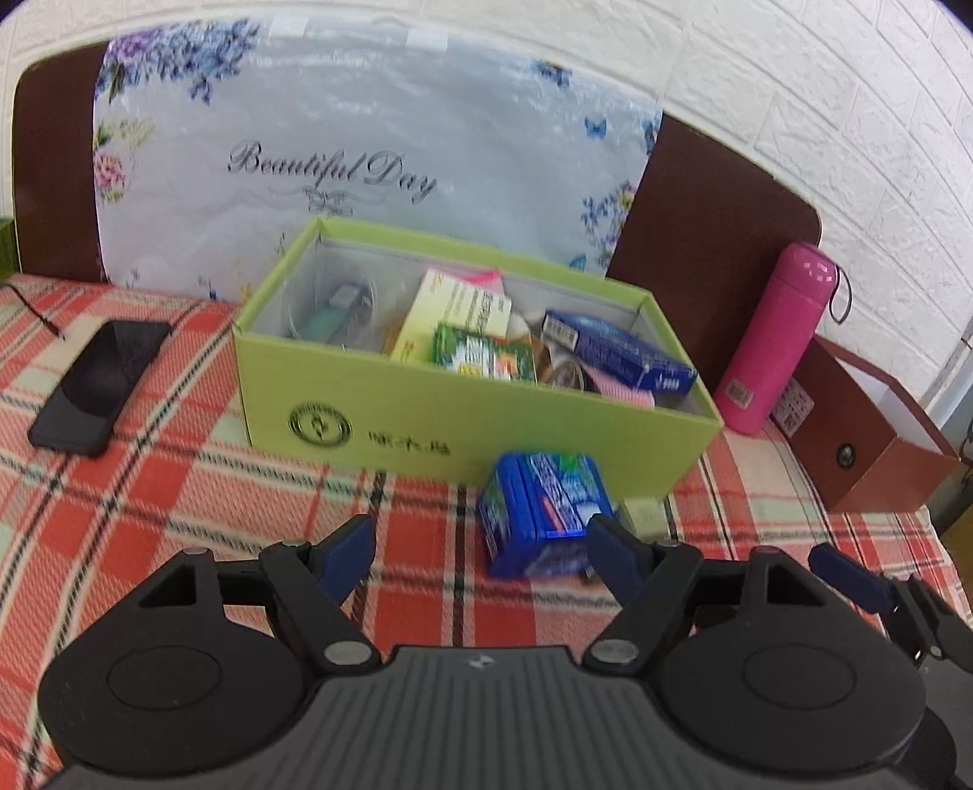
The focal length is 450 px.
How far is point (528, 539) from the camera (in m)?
0.204
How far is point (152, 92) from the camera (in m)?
0.226
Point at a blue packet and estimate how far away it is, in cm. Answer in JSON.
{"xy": [539, 514], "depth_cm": 21.0}
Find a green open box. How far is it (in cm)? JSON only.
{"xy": [426, 420], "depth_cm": 23.4}
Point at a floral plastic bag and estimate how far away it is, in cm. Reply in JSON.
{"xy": [365, 140], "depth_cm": 28.7}
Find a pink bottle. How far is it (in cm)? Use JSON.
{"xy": [779, 341], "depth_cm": 35.0}
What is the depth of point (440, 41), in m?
0.242
